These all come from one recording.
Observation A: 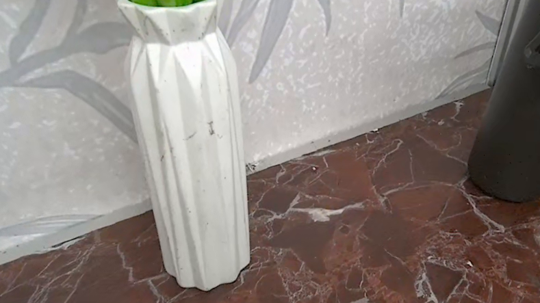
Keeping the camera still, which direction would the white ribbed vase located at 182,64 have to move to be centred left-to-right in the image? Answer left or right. Right.
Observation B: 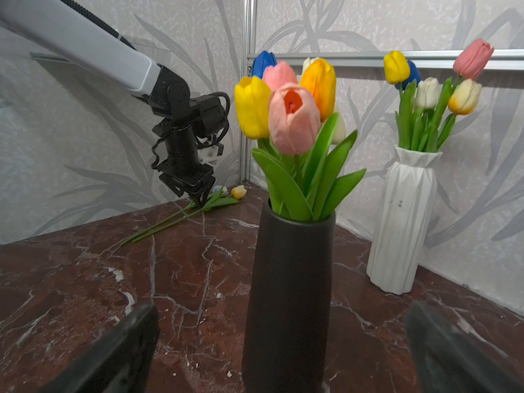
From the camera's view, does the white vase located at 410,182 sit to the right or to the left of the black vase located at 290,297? Right.
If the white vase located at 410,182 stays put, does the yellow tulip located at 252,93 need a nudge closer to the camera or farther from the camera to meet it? Farther.
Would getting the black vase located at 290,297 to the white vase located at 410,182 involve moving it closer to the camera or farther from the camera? Farther.
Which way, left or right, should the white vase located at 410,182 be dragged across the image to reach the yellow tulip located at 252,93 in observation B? Left.
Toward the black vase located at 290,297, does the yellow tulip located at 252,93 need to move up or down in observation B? Down.
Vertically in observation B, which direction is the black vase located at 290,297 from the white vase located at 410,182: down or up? Down.
